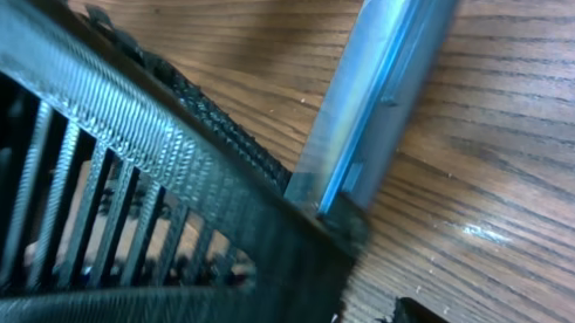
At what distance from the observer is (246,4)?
0.224m

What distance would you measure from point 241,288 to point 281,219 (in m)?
0.013

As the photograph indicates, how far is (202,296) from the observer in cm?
5.9

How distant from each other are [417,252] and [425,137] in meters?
0.050

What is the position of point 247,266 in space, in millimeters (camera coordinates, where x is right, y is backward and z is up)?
(-7, -61, -17)

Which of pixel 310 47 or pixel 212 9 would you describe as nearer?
pixel 310 47

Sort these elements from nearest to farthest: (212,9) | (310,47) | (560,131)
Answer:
(560,131) → (310,47) → (212,9)

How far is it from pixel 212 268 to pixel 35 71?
3.9 cm

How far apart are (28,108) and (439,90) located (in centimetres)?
15.7

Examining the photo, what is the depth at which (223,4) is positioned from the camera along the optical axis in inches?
9.21

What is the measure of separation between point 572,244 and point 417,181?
0.187 feet

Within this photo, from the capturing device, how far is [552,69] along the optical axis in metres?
0.150

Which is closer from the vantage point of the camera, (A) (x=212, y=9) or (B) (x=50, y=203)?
(B) (x=50, y=203)

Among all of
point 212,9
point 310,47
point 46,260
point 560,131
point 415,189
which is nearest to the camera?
point 46,260

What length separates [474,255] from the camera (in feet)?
0.522

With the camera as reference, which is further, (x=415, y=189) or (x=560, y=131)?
(x=415, y=189)

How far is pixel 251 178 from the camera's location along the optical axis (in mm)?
60

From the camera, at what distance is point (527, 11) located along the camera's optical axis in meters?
0.156

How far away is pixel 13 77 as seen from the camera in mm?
50

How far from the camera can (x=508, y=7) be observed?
159mm

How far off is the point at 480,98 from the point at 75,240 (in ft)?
0.515

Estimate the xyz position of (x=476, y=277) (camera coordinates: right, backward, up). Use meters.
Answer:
(0.076, -0.158, -0.047)

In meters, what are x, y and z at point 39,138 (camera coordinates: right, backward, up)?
(-0.039, -0.056, 0.004)
